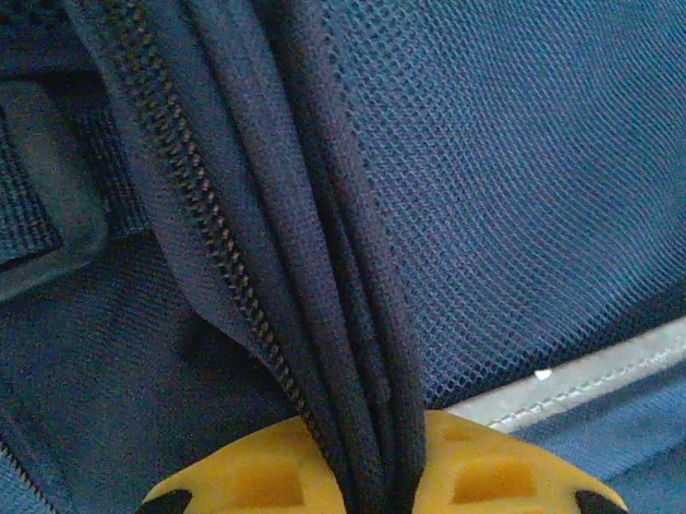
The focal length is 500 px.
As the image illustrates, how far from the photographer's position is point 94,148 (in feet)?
0.419

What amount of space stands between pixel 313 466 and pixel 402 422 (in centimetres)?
1.4

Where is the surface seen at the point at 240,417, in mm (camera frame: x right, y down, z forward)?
(-28, 44, 137)

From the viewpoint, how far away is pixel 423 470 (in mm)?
70

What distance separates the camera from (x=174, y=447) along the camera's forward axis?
0.461 feet

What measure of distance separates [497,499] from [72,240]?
0.112 metres

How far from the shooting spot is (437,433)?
0.079m

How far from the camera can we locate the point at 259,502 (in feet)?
0.236

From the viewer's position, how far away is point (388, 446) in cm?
7.3

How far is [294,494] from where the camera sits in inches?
2.84

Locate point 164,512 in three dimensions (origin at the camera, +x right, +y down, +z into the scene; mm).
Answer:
(-21, 30, 60)

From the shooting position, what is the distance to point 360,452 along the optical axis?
0.072 metres

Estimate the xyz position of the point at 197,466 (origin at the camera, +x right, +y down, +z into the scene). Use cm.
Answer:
(-2.0, 2.9, 7.0)

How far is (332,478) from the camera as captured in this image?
0.221ft
